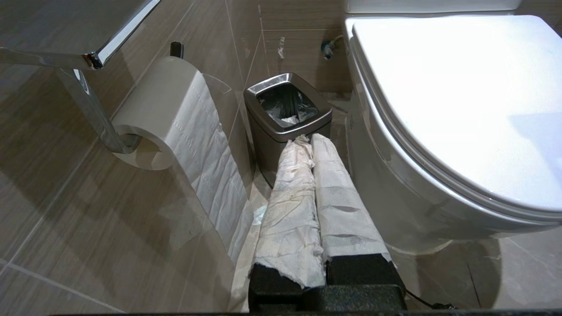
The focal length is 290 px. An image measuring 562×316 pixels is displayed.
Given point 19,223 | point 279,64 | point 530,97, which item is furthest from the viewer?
point 279,64

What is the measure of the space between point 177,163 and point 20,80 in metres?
0.126

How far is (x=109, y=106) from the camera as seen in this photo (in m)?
0.300

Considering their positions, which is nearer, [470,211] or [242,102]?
[470,211]

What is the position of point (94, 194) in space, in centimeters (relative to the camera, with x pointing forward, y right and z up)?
(27.7, -18.2, -3.2)

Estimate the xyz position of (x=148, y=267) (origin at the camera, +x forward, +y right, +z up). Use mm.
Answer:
(373, -174, -138)

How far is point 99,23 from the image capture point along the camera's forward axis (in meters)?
0.163

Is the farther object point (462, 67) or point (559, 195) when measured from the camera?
point (462, 67)

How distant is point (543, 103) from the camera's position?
45.2cm

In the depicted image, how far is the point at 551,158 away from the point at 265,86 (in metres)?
0.605

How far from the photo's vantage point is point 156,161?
0.880ft

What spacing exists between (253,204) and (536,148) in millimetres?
672

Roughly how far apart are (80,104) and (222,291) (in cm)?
60.1

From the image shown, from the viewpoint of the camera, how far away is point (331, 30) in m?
0.998

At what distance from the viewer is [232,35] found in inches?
27.22

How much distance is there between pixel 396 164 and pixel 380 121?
8.2cm

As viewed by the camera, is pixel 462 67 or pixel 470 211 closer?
pixel 470 211

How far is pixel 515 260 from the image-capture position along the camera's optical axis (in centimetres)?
69.9

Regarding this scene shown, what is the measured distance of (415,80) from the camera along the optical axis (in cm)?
50.2

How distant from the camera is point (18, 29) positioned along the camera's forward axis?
0.532 feet

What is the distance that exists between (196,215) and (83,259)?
0.813ft

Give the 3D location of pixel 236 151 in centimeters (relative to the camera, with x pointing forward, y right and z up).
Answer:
(76.0, -11.7, 2.7)

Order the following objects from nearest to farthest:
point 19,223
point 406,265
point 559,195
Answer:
point 19,223, point 559,195, point 406,265
